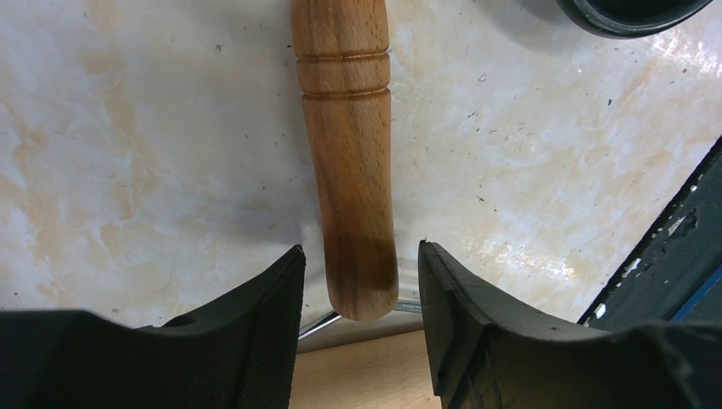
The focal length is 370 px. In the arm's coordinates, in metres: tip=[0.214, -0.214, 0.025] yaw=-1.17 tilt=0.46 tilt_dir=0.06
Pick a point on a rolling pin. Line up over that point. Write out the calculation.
Rolling pin: pixel (339, 27)
Going straight down, the gripper lands at: (367, 252)
Offset right in the image ≈ -0.010 m
Offset up in the image ≈ 0.081 m
Image right, in the arm's axes = (cos(yaw), sin(yaw)) = (cos(-1.17), sin(-1.17)) = (0.390, -0.921)
Image up, in the arm's axes = (-sin(yaw), cos(yaw)) = (0.921, 0.390)
Move = offset right * image right + offset up * image up = -0.010 * (0.390, -0.921) + 0.081 * (0.921, 0.390) = (0.071, 0.041) m
Goal = tip + move = (0.214, -0.214) + (0.071, 0.041) = (0.285, -0.173) m
Distance to move = sqrt(0.071^2 + 0.041^2) = 0.082 m
Lined up to begin with (within 0.02 m)? 0.082 >= 0.02, so no
